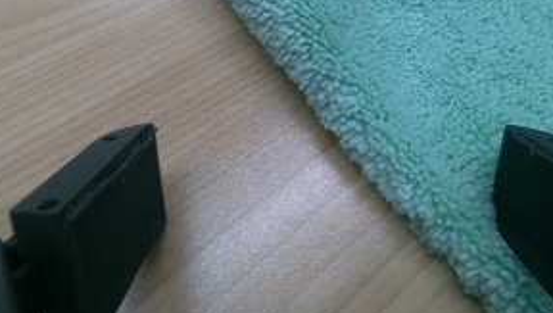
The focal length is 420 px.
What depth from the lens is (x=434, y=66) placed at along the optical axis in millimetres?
101

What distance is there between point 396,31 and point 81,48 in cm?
9.0

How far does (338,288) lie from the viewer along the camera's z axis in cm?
9.4

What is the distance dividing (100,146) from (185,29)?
0.060 m

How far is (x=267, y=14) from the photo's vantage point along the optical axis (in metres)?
0.103

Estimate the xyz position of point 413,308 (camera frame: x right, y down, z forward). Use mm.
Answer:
(31, 34, 92)

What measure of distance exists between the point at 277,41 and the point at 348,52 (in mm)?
18

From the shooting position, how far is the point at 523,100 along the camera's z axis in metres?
0.097

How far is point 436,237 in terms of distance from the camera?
0.085 m

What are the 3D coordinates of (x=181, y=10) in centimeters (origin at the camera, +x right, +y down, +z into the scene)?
(-2.9, -4.5, 13.0)

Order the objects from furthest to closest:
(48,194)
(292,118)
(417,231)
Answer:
1. (292,118)
2. (417,231)
3. (48,194)

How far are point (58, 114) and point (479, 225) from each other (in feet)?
0.355

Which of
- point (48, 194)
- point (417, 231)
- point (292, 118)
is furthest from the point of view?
point (292, 118)

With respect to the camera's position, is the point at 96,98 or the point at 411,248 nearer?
the point at 411,248

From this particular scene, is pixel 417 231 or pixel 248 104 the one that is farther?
pixel 248 104

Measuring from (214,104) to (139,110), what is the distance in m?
0.020

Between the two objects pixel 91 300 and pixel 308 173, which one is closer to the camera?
pixel 91 300

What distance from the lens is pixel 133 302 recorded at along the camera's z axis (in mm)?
94

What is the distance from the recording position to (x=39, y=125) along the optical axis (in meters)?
0.114

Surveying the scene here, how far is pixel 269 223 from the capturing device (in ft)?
0.331

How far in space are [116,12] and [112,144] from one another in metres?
0.068

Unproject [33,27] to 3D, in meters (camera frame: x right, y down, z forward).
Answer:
(-0.072, -0.038, 0.128)

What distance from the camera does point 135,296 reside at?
9.5 centimetres
